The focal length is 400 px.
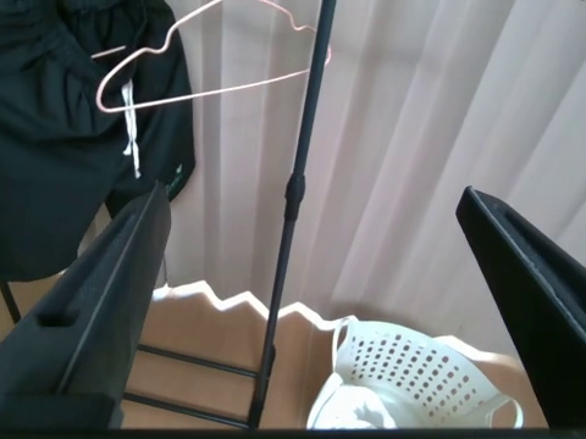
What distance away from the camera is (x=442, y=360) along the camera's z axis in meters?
1.127

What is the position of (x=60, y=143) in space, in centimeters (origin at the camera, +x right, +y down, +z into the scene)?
(-39.5, -12.9, 65.6)

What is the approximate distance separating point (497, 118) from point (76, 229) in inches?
37.99

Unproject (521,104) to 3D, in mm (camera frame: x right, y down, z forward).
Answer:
(522, -263, 902)

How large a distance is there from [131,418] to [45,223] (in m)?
0.709

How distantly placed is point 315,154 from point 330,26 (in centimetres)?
55.2

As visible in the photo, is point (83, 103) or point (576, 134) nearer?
point (83, 103)

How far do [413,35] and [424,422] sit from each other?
1.092 m

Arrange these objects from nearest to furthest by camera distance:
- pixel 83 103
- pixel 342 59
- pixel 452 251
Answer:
pixel 83 103, pixel 342 59, pixel 452 251

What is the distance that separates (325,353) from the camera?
142.9 cm

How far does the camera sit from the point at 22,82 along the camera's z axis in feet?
1.914

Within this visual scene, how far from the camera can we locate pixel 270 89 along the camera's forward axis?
0.984 meters

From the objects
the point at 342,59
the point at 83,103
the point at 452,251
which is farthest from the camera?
the point at 452,251

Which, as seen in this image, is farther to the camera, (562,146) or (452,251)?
(452,251)

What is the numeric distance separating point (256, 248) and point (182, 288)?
0.384m

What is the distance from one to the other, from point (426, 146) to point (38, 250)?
91.2 cm

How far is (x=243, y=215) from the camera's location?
4.132ft

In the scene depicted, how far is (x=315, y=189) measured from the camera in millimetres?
1163

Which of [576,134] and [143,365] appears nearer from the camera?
[576,134]

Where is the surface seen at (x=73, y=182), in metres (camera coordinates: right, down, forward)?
(-0.399, -0.067, 0.703)

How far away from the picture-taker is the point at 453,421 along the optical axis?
1.104m

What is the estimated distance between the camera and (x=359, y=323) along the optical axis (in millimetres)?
1123

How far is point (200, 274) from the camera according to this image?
4.844 feet
